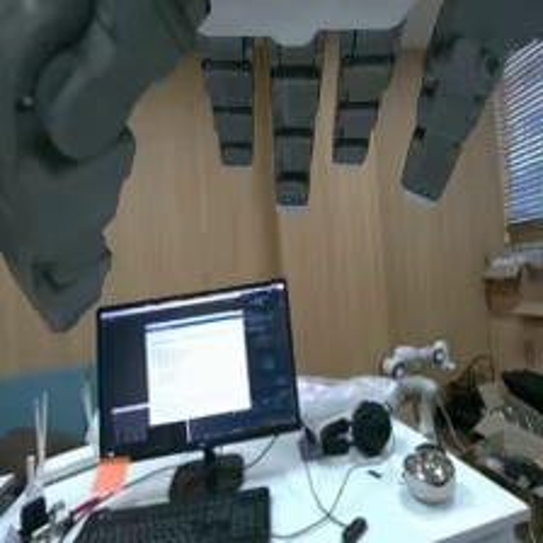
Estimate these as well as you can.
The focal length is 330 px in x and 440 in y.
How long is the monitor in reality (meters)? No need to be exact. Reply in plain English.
About 0.54 m, I think.

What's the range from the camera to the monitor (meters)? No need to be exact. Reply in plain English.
That's 0.93 m.

